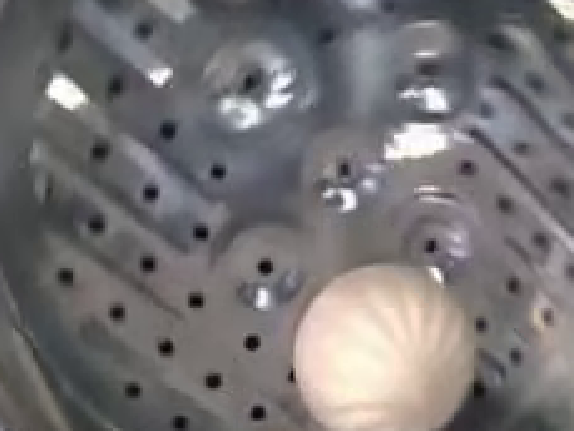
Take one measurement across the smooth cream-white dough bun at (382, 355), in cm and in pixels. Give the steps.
Physical size ≈ 7.6 cm
Opposite edges: (294, 355), (474, 355)
Apparent size = 474 - 294 = 180 px
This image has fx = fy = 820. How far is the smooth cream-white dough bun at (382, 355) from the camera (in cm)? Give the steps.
Distance from the camera = focal length * physical size / apparent size = 820 * 7.6 / 180 = 34.6 cm
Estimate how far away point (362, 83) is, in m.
0.353
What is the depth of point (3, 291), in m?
0.316
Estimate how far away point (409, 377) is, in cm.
33.6
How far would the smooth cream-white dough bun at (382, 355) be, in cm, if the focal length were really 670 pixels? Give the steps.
Distance from the camera = focal length * physical size / apparent size = 670 * 7.6 / 180 = 28.3 cm
